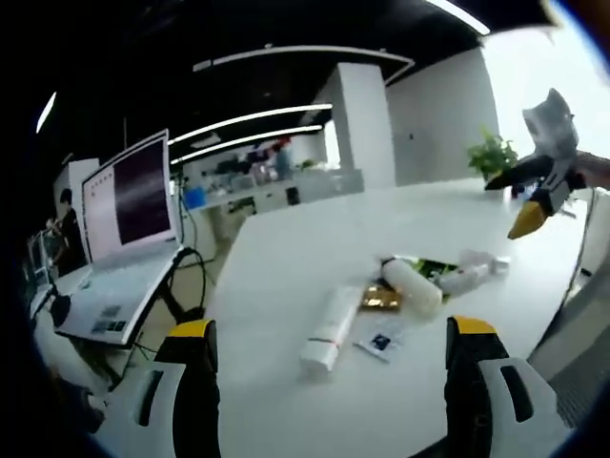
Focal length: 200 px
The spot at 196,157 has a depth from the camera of 414 centimeters.
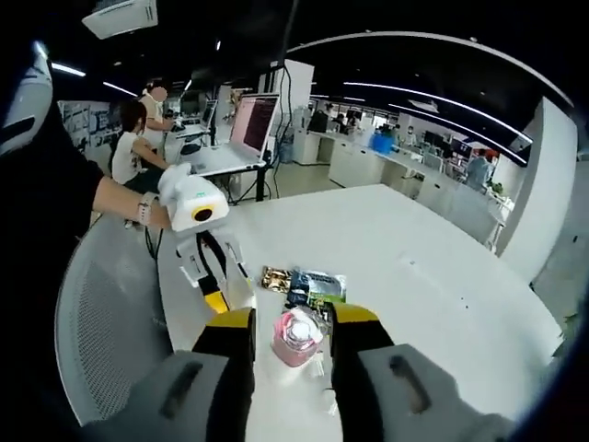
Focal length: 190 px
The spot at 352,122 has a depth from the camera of 432 centimeters.
